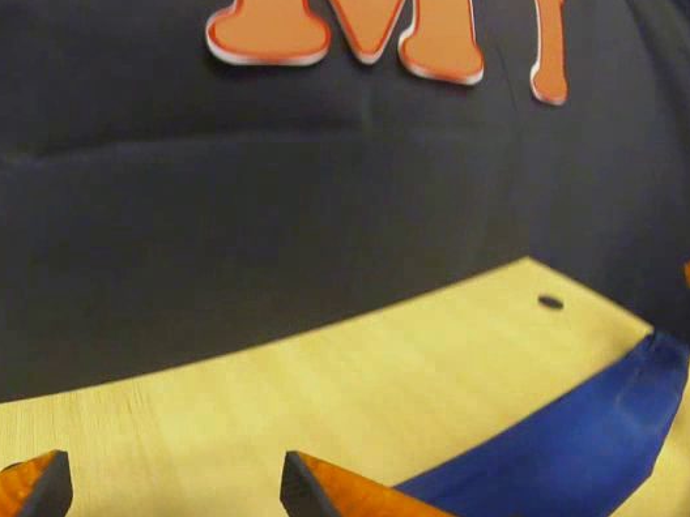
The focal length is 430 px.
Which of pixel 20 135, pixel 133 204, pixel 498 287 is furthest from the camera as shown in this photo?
pixel 498 287

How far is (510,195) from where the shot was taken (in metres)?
0.639

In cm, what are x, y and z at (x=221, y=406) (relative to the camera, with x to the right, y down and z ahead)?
(-12.4, 18.2, 40.9)

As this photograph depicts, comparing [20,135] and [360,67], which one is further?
[360,67]

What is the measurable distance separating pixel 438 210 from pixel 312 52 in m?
0.296

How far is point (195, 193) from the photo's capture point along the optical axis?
33.8cm

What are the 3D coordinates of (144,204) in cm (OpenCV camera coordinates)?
(-16.3, -5.4, 31.6)

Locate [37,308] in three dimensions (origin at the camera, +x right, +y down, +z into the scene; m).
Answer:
(-0.273, 0.051, 0.298)

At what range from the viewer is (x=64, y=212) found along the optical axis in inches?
10.81

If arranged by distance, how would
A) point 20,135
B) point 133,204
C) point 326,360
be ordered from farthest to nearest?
point 326,360
point 133,204
point 20,135

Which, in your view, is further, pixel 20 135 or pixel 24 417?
pixel 24 417

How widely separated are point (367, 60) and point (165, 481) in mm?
469

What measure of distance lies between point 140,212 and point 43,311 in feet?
0.473

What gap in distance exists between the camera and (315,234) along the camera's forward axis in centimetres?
44.4

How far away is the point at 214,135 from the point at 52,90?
0.445ft

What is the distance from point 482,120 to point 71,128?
18.33 inches

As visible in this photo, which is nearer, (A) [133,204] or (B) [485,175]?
(A) [133,204]

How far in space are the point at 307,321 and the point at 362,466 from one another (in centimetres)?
23.1

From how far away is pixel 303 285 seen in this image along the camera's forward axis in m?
0.483

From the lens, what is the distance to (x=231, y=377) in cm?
45.5

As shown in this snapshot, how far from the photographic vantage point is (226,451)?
35.0 cm

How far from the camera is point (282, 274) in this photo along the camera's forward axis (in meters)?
0.454

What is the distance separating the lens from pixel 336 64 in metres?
0.340
